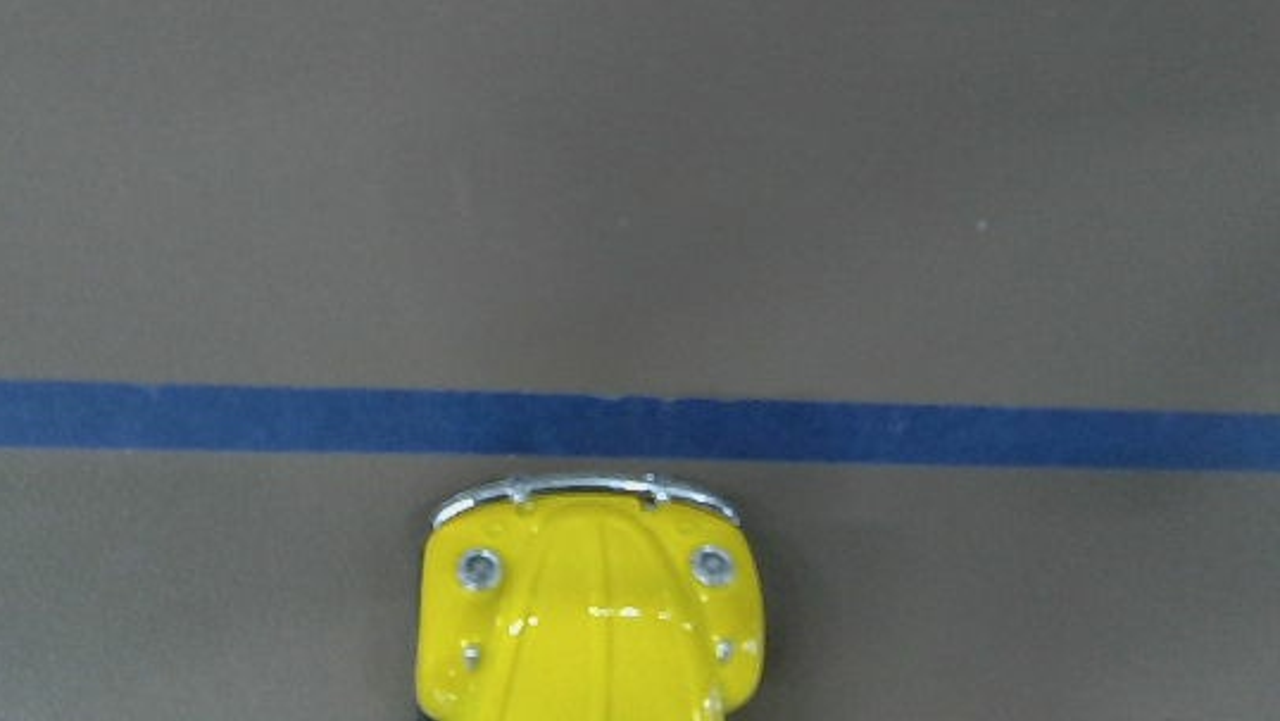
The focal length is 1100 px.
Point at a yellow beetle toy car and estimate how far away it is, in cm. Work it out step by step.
Location: (591, 615)
Opposite edges: (417, 654), (762, 654)
Span in pixels = 762 - 417 = 345 px
Real span ≈ 4.7 cm
Depth = focal length · real span / span in pixels = 1100 · 4.7 / 345 = 15.0 cm
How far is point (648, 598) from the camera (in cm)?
14.8
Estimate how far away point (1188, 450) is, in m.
0.176
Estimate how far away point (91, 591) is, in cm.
16.0
